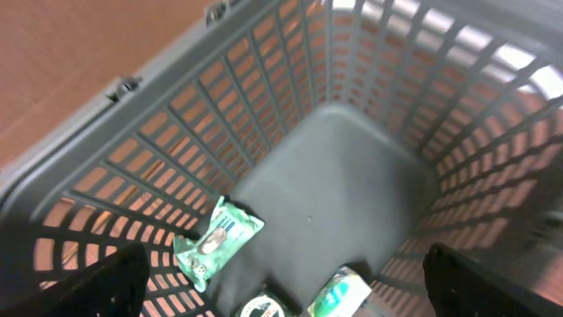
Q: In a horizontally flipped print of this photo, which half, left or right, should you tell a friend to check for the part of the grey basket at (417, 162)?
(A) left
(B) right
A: A
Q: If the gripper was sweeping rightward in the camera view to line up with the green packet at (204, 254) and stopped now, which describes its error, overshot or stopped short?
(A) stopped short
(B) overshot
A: B
